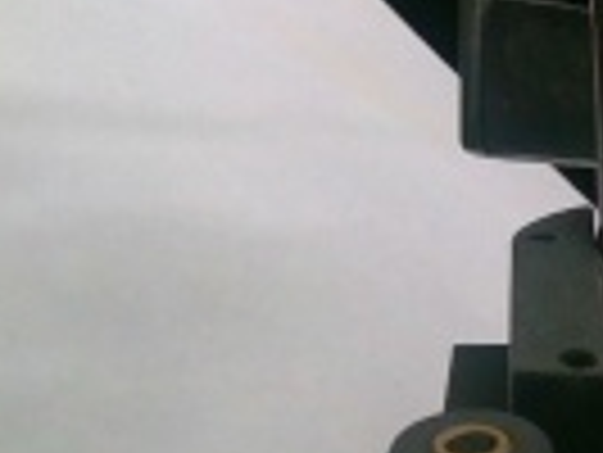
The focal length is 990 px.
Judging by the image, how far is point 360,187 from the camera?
0.348 meters

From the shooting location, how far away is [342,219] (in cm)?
32.2

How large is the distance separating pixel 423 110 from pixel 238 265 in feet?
0.669

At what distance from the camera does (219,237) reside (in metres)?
0.273

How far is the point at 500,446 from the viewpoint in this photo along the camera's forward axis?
0.072 m

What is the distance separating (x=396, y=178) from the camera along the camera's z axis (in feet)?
1.221

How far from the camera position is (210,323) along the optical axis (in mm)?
241

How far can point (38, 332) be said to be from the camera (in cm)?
20.8

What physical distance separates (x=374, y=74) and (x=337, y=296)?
0.627 ft

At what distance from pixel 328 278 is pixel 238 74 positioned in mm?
105

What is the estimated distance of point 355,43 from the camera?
466mm

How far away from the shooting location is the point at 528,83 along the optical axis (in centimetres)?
14.5

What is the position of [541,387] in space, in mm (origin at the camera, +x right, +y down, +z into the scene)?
(19, 13, 77)

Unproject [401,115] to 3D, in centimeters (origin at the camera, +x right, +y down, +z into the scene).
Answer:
(4.4, -4.8, 42.9)

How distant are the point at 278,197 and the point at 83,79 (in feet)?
0.206

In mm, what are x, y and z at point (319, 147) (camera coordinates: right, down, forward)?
(8, -28, 355)
